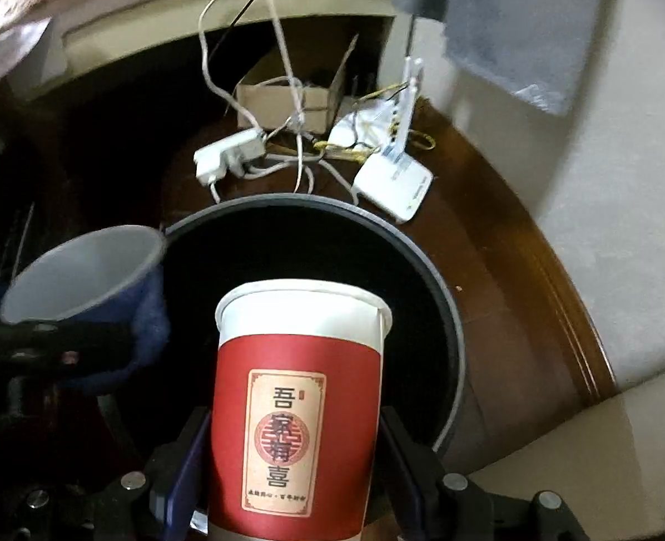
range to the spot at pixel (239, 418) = 8.4 centimetres
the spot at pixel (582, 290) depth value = 42.0 centimetres
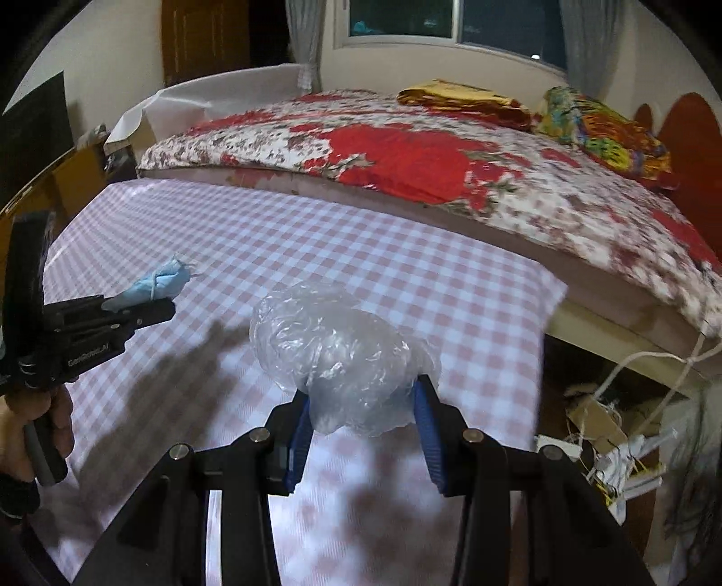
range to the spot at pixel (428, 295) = 28.1 centimetres
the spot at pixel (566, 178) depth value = 37.0 centimetres
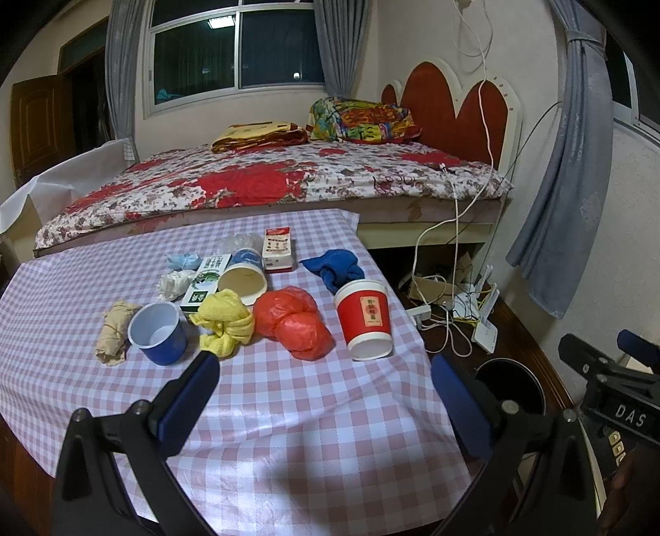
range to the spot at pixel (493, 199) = 77.6 centimetres
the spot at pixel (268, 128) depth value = 113.2 centimetres
